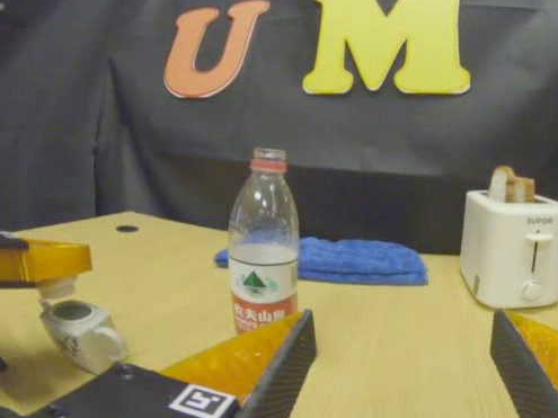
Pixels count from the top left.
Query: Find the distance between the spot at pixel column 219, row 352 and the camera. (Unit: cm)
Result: 12.7 cm
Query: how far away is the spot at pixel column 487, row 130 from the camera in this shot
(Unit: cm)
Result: 55.4 cm
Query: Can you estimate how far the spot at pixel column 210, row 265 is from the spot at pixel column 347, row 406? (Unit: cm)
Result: 43.3 cm
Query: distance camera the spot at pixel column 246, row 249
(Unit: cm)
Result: 30.7 cm
